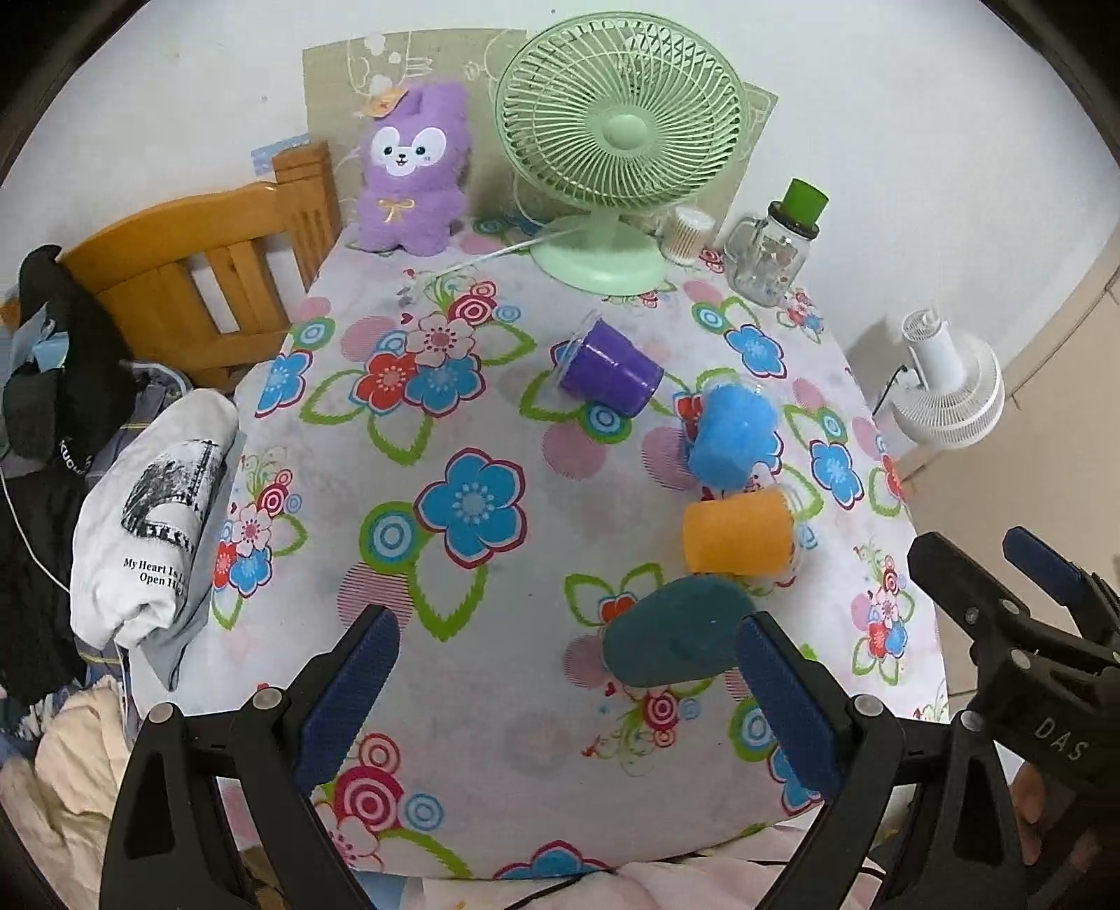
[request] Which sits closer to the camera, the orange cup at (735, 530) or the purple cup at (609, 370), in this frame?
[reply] The orange cup.
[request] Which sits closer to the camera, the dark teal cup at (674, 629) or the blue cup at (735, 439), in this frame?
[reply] The dark teal cup.
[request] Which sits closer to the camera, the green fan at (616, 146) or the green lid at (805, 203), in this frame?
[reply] The green fan.
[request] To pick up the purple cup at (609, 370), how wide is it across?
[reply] Around 83 millimeters.
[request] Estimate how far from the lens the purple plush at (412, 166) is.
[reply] Around 363 millimeters.
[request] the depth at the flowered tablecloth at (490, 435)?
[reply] Around 358 millimeters.
